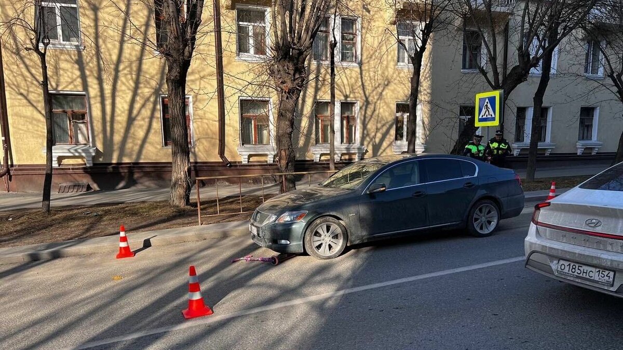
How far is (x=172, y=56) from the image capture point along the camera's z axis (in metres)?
8.60

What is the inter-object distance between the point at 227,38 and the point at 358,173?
33.2 feet

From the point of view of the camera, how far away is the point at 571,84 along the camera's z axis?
18.6 m

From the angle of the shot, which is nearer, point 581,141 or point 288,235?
point 288,235

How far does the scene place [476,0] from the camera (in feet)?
40.9

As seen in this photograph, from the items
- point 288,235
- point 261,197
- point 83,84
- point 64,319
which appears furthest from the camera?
point 83,84

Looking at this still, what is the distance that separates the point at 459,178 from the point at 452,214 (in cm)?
64

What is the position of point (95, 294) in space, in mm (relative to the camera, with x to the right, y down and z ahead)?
(-2682, 1481, 4609)

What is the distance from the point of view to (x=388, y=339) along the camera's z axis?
3.21 m

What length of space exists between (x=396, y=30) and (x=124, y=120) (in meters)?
10.8

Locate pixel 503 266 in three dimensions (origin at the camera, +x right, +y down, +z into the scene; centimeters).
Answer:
(254, 121, 491)

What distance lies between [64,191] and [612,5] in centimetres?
1869

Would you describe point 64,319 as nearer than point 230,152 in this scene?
Yes

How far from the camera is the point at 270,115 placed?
14898 millimetres

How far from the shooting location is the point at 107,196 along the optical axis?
39.5 ft

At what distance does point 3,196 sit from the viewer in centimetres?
1210

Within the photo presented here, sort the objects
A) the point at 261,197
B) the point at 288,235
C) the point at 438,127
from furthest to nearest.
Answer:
the point at 438,127 → the point at 261,197 → the point at 288,235

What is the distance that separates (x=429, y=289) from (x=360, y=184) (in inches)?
81.6

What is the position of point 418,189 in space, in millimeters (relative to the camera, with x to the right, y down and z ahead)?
(1720, 226, 5992)

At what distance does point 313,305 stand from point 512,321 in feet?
6.29

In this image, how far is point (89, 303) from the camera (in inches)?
170

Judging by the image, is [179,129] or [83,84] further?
[83,84]

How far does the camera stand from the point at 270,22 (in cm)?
1376
